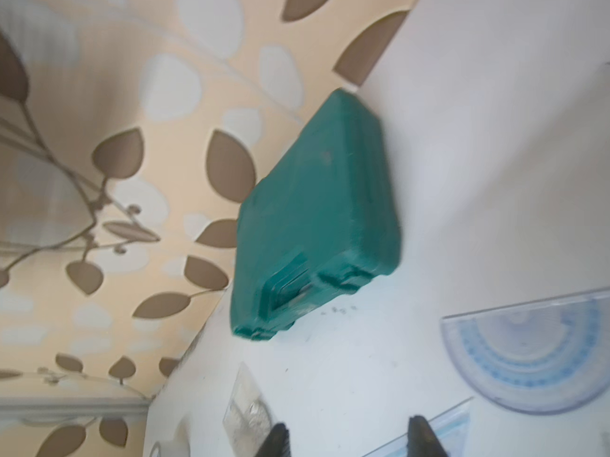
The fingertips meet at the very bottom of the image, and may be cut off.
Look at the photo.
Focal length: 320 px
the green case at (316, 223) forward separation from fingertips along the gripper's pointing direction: 21.5 centimeters
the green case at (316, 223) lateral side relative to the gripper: Left
